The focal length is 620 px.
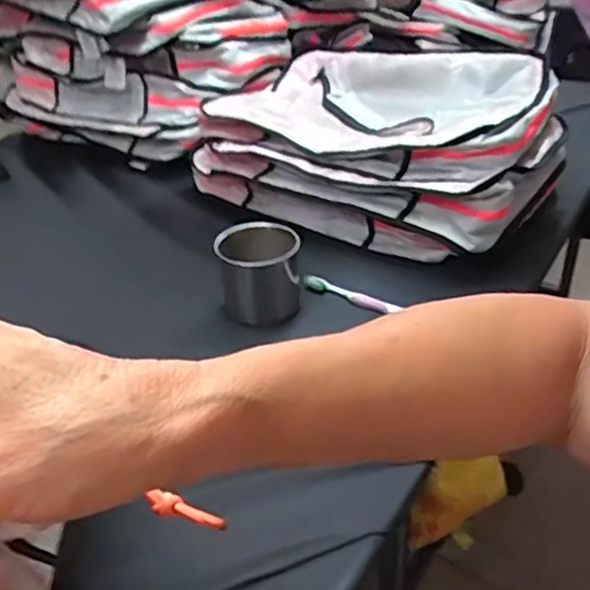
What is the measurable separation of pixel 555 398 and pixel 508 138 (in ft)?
1.856

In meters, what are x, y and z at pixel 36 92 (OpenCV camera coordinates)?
(-0.531, -0.416, 1.268)

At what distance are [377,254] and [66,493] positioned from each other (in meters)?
0.730

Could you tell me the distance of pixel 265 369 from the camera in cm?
22.9

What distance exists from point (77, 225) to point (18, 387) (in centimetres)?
89.4

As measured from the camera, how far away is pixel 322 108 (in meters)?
1.073

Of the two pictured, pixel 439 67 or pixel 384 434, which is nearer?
pixel 384 434

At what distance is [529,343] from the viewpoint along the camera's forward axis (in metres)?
0.297

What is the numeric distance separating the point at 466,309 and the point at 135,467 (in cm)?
17.1

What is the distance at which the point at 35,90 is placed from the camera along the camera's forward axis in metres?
1.268

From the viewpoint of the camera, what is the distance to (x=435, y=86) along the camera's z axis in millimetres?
1036

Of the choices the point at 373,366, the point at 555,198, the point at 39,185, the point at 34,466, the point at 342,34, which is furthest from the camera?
the point at 342,34

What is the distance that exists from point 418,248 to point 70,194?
0.638 meters

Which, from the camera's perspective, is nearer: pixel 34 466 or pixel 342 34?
pixel 34 466

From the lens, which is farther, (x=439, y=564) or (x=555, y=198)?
(x=439, y=564)

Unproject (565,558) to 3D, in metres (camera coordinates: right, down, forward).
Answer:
(0.548, 0.535, 1.253)

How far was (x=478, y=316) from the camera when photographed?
29.6 cm

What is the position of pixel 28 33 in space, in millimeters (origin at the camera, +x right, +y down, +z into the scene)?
(-523, -514, 1209)

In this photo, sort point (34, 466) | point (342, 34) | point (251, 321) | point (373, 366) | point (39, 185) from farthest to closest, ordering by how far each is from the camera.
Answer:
point (342, 34)
point (39, 185)
point (251, 321)
point (373, 366)
point (34, 466)

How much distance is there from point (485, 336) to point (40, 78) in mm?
1222

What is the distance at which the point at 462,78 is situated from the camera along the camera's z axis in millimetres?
1007

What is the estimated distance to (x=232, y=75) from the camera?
3.764 feet

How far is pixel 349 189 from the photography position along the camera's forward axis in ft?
2.756
